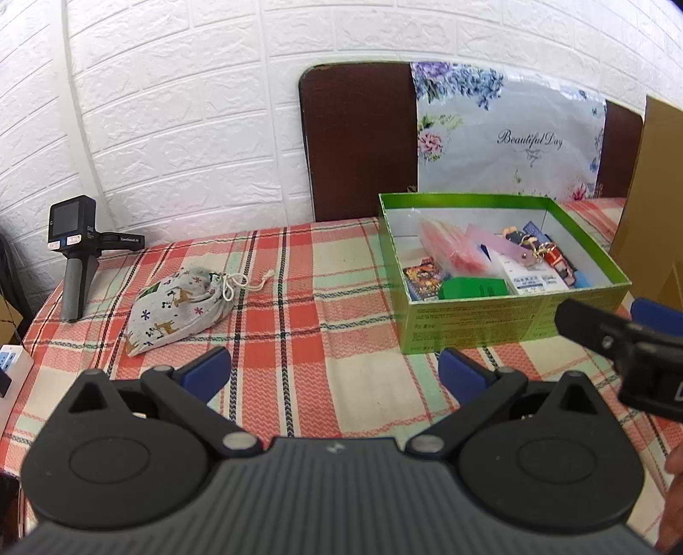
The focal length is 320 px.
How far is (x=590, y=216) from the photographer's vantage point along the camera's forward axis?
44.8cm

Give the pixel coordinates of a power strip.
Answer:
(11, 363)

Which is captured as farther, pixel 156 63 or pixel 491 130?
pixel 491 130

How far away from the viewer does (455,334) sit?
259mm

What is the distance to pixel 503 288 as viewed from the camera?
286 millimetres

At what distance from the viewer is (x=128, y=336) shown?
282 millimetres

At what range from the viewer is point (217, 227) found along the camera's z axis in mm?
496

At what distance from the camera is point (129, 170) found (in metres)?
0.412

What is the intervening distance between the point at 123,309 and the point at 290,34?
42.8cm

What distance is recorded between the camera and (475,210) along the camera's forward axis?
397 mm

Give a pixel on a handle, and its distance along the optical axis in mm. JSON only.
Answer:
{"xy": [75, 255], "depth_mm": 342}

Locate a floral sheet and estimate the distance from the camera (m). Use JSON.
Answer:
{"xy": [508, 136], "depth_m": 0.435}

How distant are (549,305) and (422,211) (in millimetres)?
211

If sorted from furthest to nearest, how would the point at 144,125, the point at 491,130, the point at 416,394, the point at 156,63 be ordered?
the point at 491,130 > the point at 144,125 > the point at 156,63 > the point at 416,394

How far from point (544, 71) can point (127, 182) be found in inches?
29.18

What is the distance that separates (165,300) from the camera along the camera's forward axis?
29.4 centimetres

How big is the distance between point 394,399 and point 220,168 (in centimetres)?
39.6

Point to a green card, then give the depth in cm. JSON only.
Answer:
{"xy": [474, 287], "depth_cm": 28.4}

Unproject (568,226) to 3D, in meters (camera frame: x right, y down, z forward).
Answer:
(0.321, -0.065, 0.342)

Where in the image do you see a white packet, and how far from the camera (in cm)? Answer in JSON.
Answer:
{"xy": [534, 277], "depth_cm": 29.5}

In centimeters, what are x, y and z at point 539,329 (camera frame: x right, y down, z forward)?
(20.2, 5.3, 26.0)

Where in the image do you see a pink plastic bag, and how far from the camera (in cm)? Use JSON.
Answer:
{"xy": [448, 251], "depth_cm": 31.7}

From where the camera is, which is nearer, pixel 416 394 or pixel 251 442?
pixel 251 442
